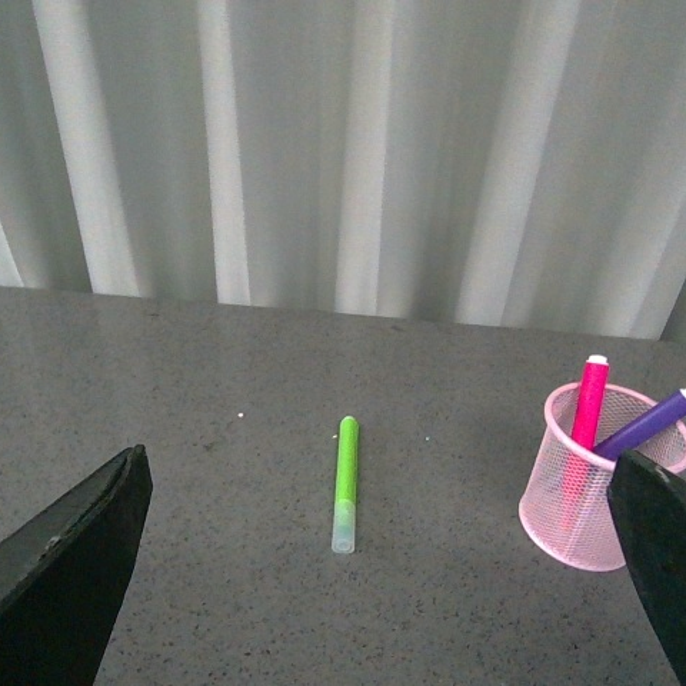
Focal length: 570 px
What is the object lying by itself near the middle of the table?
It is a green marker with a pale, translucent cap.

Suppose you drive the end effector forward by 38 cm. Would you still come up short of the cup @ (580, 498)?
no

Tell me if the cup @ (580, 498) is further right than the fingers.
yes

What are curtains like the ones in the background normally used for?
They are normally used to block light or give privacy.

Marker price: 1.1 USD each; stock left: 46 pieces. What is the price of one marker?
1.1 USD

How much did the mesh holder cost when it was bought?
The photo can't show what the mesh holder cost.

